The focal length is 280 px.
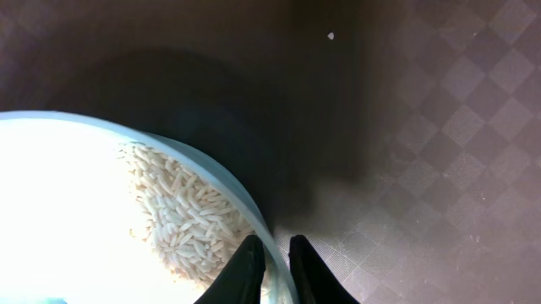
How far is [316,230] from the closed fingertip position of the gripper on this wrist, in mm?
26

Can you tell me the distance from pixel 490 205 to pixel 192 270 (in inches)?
4.72

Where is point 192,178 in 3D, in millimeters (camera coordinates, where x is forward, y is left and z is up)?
(96, 28, -9)

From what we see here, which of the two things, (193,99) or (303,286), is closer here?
(303,286)

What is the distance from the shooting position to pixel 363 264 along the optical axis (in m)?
0.115

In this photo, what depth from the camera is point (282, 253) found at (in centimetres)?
11.4

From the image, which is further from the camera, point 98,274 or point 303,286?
point 98,274

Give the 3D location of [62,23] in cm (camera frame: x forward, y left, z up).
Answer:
(9.9, 7.7, 4.7)

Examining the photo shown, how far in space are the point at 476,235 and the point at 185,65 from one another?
0.134 m

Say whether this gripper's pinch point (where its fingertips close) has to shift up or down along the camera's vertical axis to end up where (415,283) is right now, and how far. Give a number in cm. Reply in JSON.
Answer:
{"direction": "down", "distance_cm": 2.2}

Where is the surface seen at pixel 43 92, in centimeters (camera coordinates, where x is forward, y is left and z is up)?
(10.4, 8.8, 2.3)

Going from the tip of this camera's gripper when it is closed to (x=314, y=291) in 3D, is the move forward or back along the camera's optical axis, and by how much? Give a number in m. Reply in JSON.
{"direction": "back", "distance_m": 0.036}

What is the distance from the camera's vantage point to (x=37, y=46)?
3.96 inches

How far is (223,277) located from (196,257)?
0.039m

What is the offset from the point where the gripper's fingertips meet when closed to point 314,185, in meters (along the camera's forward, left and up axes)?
(0.014, -0.018, 0.021)

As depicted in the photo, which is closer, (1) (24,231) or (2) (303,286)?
(2) (303,286)

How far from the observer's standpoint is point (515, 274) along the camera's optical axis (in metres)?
0.114

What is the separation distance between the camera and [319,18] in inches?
3.83

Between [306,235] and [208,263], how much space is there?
0.131 feet

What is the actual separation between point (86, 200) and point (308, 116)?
0.288 ft

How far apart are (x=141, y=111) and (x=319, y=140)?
0.227 ft

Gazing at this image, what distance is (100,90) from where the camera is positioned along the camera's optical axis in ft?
0.339

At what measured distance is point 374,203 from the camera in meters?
0.110

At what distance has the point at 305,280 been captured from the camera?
64 millimetres

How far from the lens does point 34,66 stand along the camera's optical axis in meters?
0.102
